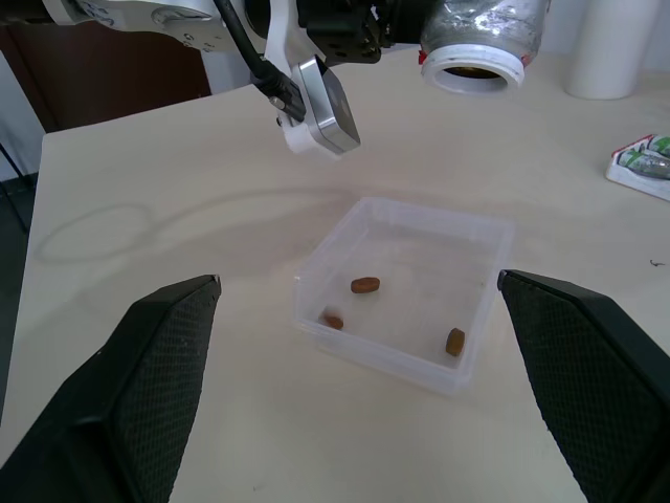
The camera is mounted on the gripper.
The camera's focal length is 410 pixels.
So how far away from us is the point at x=333, y=117 in this picture?
Options: 7 in | 3 in | 1 in | 2 in

7 in

How far from the camera would you say the point at x=366, y=289 is?
Options: 7 in | 11 in | 15 in | 5 in

11 in

Is the point at x=123, y=260 less than 24 in from the camera?
Options: Yes | No

Yes

Find the depth of the point at x=260, y=79.
Options: 6 in | 4 in

6 in

